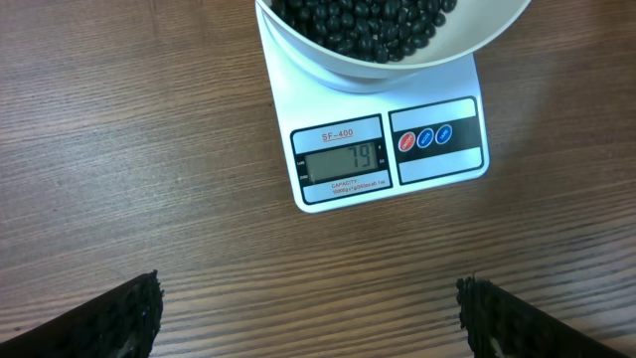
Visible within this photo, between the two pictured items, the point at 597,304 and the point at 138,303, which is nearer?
the point at 138,303

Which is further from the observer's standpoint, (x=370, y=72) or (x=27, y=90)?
(x=27, y=90)

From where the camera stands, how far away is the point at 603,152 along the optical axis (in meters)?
0.269

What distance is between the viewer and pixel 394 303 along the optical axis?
25.7 cm

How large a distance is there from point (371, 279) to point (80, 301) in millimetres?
223

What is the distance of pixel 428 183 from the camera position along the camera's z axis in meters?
0.244

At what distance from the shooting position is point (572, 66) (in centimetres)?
26.7

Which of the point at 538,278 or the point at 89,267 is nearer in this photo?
the point at 89,267

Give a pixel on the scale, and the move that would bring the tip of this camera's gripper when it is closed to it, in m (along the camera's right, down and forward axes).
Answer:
[387,149], offset (0.051, -0.056, 0.142)

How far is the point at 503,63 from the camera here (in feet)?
0.864

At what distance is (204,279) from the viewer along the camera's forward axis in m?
0.248

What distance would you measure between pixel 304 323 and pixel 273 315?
2.5cm

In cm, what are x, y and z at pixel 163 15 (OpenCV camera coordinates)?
(-12.0, -12.7, 24.7)

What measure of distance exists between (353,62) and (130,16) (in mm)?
200

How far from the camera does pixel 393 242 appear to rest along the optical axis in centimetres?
25.7

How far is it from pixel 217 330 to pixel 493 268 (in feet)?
0.744

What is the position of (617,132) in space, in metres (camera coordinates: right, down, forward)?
(0.252, -0.040, 0.269)

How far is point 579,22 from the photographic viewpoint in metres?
0.268
